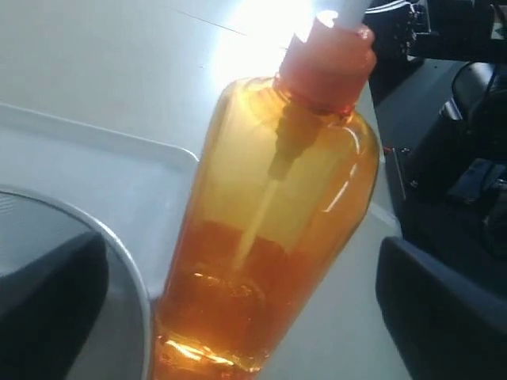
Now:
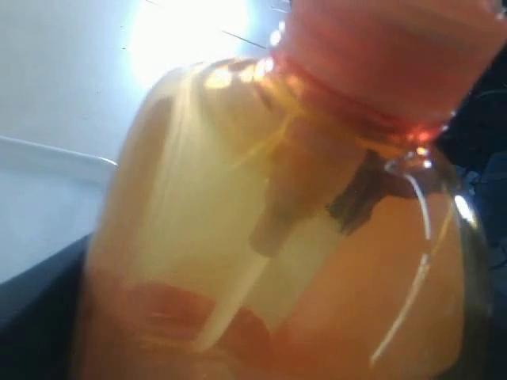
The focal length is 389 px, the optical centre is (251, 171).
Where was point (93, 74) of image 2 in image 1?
[177, 87]
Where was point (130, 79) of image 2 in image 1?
[203, 91]
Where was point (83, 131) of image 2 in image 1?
[168, 129]
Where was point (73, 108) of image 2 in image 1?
[161, 112]
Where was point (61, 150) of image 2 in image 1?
[152, 141]
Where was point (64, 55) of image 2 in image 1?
[156, 74]
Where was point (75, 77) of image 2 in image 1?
[163, 90]
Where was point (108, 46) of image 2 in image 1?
[189, 65]
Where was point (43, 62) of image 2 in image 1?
[141, 80]
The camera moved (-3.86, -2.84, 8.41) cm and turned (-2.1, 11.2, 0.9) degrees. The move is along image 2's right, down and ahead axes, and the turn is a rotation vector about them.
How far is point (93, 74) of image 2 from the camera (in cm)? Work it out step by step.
Match in image 1: (177, 87)
Lens distortion: small
Without the rotation = (177, 87) rotated by (2.1, -11.2, -0.9) degrees = (91, 68)
Parallax in y = 68 − 74 = -6 px, too small to triangulate
Depth ≈ 40.8 cm
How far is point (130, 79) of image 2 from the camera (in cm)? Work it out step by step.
Match in image 1: (203, 91)
Lens distortion: small
Without the rotation = (203, 91) rotated by (2.1, -11.2, -0.9) degrees = (121, 73)
Parallax in x = 121 − 130 = -9 px, too small to triangulate
Depth ≈ 42.5 cm
